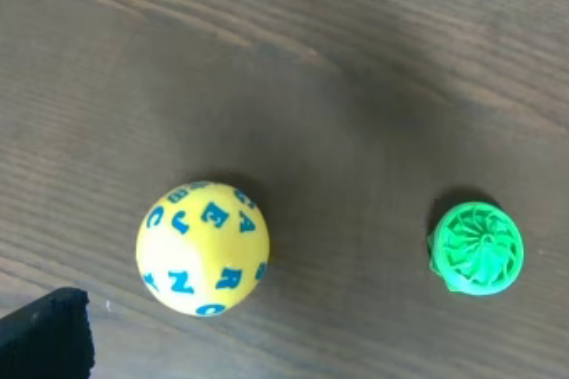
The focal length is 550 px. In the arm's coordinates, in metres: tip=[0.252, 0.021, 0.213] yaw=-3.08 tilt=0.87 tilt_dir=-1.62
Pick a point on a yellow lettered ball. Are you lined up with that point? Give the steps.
Yellow lettered ball: at (202, 234)
Where the gripper would land, going straight down: (286, 348)
Offset right in the image: about -0.043 m
Offset up in the image: about 0.047 m
Image right, in the arm's axes = (cos(yaw), sin(yaw)) = (cos(-3.08), sin(-3.08)) = (-0.998, -0.062)
Image up, in the arm's axes = (-sin(yaw), cos(yaw)) = (0.062, -0.998)
Move = offset right * image right + offset up * image up = -0.043 * (-0.998, -0.062) + 0.047 * (0.062, -0.998) = (0.046, -0.044) m
New position = tip + move = (0.252, 0.021) + (0.046, -0.044) = (0.298, -0.023) m
Distance to move = sqrt(0.046^2 + (-0.044)^2) = 0.064 m
Lined up (within 0.02 m)? 0.064 >= 0.02, so no
